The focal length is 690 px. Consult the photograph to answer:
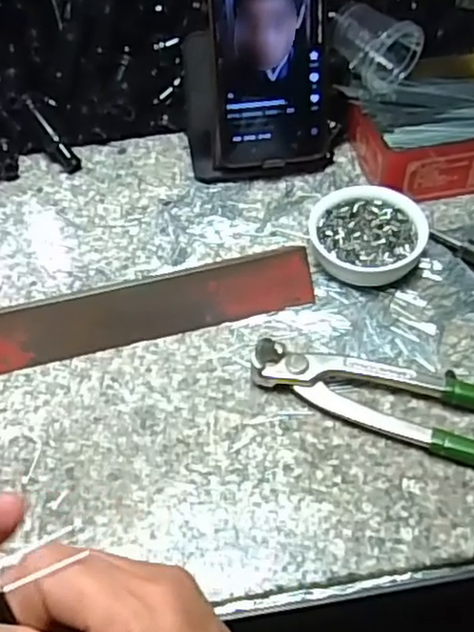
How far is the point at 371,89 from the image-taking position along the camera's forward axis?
1.619 feet

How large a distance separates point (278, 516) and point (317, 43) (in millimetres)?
303

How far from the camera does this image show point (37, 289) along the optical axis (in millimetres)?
452

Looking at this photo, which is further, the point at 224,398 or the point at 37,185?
the point at 37,185

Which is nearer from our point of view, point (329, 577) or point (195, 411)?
point (329, 577)

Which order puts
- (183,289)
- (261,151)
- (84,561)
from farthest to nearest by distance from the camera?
(261,151) → (183,289) → (84,561)

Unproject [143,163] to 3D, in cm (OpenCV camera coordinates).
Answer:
(-7.2, -11.8, 52.7)

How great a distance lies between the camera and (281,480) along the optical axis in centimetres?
36.7

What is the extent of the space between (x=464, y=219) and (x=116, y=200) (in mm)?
246

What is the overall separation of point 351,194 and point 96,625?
1.073 ft

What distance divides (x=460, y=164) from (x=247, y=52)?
163mm

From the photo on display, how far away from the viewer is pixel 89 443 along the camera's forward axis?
0.38 meters

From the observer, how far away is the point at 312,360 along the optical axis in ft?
1.28

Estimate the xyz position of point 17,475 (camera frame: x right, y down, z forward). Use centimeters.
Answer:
(-11.7, 8.5, 37.2)

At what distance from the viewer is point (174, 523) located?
355mm

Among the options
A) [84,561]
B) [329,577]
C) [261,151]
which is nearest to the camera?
[84,561]

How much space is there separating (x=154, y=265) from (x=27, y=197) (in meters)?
0.12

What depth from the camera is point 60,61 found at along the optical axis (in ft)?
1.69

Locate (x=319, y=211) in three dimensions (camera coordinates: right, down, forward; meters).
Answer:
(0.055, -0.069, 0.456)

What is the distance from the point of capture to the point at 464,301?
43.5cm

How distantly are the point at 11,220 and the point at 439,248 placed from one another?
0.983ft

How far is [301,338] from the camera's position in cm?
42.0

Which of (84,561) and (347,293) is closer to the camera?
(84,561)
